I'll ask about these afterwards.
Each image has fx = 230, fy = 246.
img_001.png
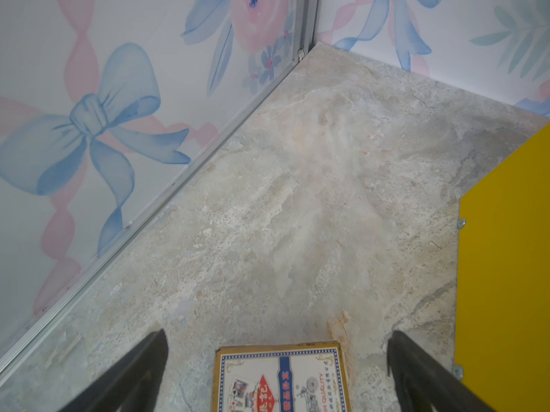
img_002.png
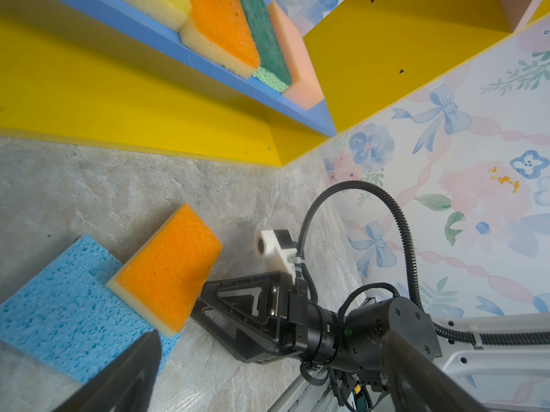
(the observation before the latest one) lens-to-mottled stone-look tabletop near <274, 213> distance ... 23.5cm
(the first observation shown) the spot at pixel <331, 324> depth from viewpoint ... 18.4cm
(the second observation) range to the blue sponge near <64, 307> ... 16.3cm
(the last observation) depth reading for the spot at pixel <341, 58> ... 43.5cm
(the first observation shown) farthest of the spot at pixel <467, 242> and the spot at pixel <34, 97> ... the spot at pixel <467, 242>
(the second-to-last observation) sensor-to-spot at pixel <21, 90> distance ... 15.1cm
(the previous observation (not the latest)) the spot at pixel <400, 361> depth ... 8.2cm
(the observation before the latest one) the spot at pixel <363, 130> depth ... 30.1cm
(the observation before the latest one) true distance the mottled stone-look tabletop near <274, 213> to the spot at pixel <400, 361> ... 16.6cm
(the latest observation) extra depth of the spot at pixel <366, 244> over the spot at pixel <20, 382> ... 64.2cm
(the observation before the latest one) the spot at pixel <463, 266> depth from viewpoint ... 20.2cm
